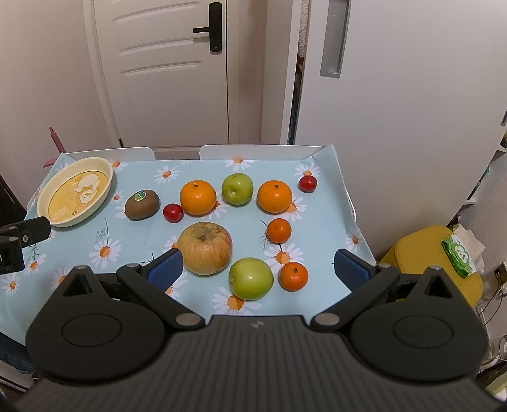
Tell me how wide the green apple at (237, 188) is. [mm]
Just about 56 millimeters.
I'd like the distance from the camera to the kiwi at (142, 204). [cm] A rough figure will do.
36 centimeters, roughly.
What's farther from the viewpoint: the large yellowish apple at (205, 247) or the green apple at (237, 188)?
It's the green apple.
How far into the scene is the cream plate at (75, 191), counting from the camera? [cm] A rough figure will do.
Roughly 41 centimeters.
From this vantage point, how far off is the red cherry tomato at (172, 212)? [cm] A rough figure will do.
It's about 37 centimeters away.
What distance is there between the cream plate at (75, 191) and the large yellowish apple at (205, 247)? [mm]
Around 371 millimeters, point to point.
